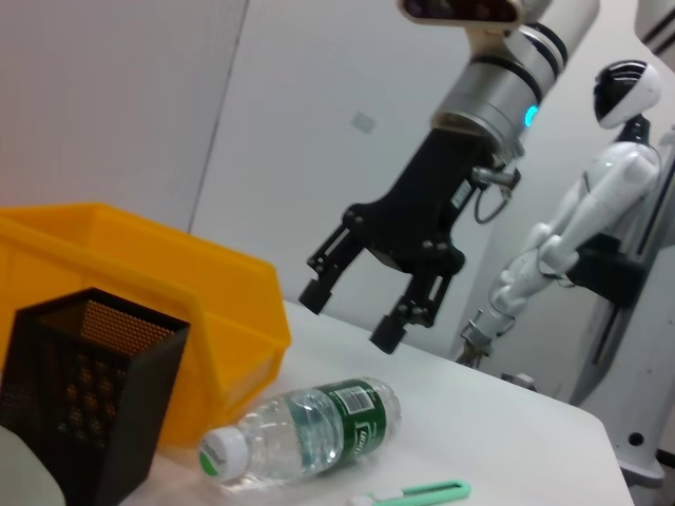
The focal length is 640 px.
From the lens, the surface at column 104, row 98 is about 0.642 m away.
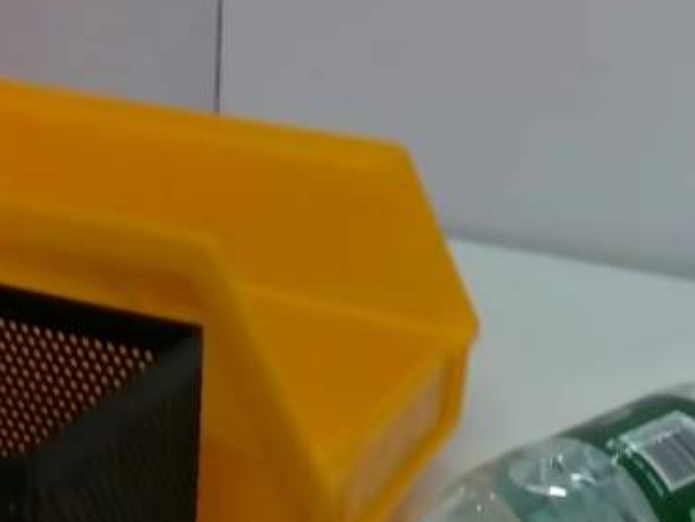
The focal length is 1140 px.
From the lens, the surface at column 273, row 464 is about 0.287 m away.
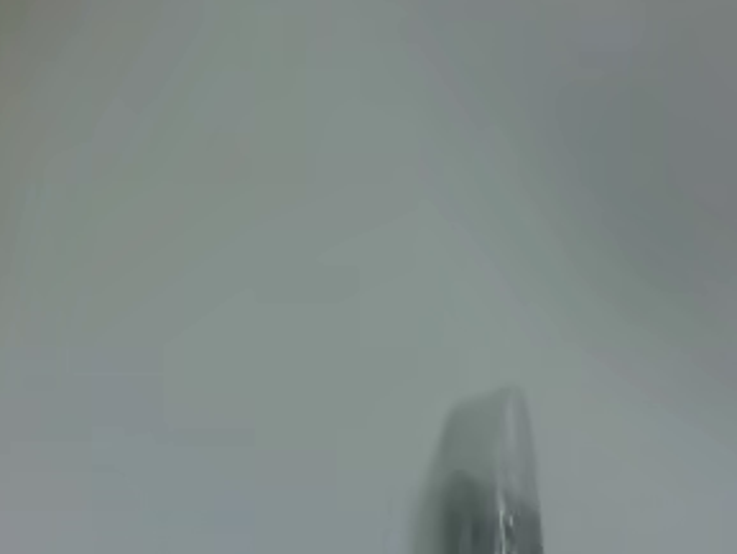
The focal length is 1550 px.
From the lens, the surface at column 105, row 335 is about 0.262 m away.
